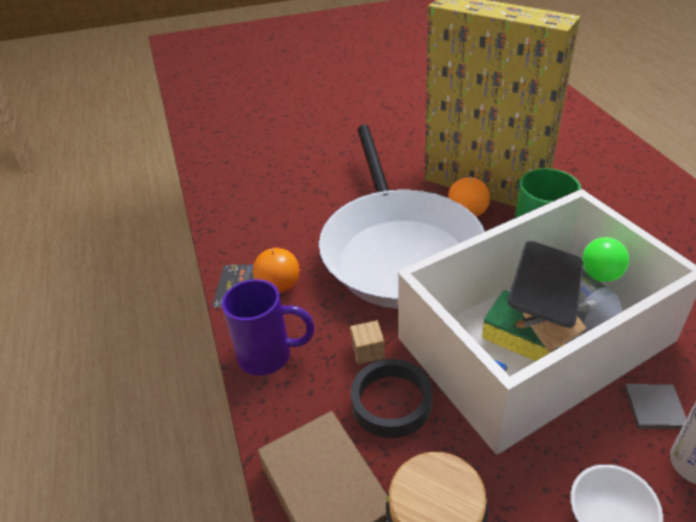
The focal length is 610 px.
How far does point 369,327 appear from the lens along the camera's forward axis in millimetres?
768

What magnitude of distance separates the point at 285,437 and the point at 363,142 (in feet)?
1.82

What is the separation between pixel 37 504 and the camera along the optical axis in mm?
1405

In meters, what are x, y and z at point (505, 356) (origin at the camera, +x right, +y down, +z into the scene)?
(0.200, 0.120, 0.759)

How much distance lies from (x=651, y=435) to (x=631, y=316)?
14.3 centimetres

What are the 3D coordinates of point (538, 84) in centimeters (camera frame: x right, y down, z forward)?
(26.9, -24.9, 83.8)

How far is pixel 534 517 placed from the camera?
0.61 metres

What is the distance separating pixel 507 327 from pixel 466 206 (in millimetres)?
255

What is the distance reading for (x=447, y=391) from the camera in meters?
0.72

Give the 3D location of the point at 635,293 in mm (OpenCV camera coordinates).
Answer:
(381, 43, 781)

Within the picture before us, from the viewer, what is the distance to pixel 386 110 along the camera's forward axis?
1.25 meters

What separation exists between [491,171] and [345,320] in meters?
0.36

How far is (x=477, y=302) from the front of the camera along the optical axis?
82.4 cm

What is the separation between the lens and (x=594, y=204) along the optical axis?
78.8cm

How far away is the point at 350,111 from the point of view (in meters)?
1.26

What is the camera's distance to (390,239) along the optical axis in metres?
0.94
